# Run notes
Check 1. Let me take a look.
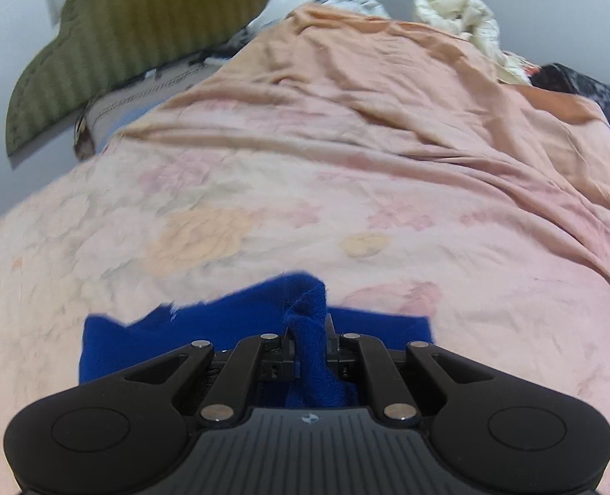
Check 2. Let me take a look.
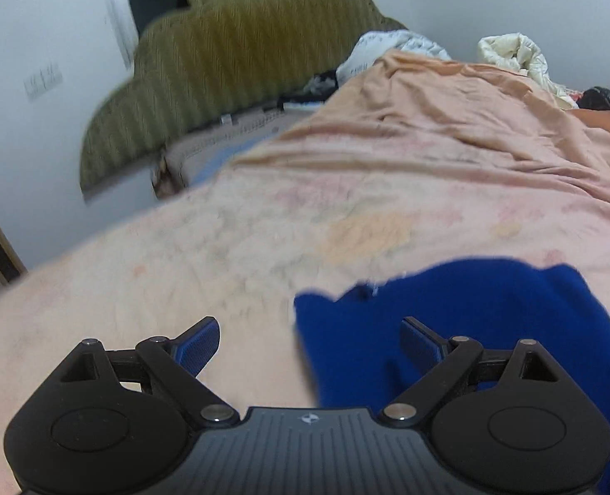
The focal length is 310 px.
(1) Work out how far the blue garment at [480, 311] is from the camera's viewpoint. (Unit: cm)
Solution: 19.9 centimetres
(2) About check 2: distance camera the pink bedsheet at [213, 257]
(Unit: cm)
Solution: 36.7 centimetres
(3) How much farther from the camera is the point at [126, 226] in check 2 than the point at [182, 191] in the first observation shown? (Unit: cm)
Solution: 18.9 centimetres
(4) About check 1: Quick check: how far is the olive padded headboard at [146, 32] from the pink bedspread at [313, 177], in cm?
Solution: 119.3 centimetres
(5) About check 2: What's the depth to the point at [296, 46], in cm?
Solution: 129.0 centimetres
